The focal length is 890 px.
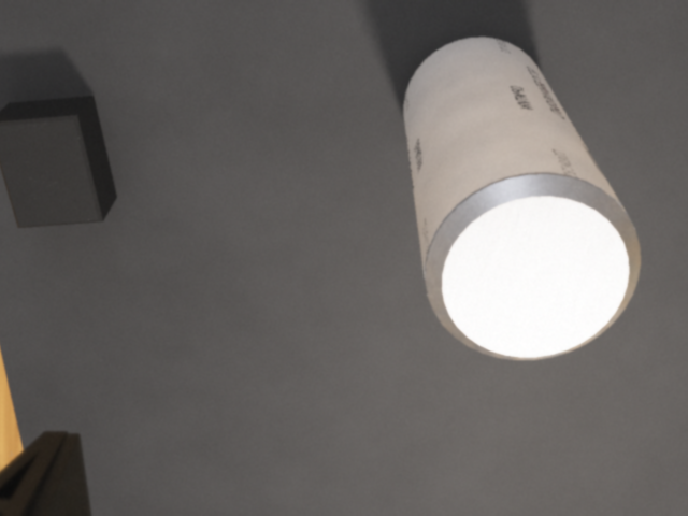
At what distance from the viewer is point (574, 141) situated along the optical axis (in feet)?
0.789

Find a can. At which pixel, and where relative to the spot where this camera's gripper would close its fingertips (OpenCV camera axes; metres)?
[512, 208], offset (0.025, -0.044, 0.087)

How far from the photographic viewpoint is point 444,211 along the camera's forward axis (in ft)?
0.719

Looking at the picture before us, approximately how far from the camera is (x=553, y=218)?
0.211 meters

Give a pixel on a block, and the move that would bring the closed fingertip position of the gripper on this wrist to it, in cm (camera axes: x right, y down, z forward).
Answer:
[54,161], offset (-12.0, -6.7, 20.1)

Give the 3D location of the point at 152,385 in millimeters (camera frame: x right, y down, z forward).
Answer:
(-87, 58, 402)

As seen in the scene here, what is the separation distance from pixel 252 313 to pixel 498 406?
0.392ft

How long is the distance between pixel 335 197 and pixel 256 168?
0.034 m

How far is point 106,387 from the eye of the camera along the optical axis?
0.403m

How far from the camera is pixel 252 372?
1.303 feet

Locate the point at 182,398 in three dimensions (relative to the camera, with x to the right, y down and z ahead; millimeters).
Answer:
(-74, 64, 405)

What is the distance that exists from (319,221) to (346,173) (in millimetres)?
24

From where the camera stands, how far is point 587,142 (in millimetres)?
343

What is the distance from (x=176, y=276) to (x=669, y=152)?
204 millimetres

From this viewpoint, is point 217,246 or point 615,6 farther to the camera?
point 217,246

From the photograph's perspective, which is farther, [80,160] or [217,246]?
[217,246]

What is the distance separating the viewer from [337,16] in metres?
0.322

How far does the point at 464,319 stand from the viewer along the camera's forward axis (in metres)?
0.224
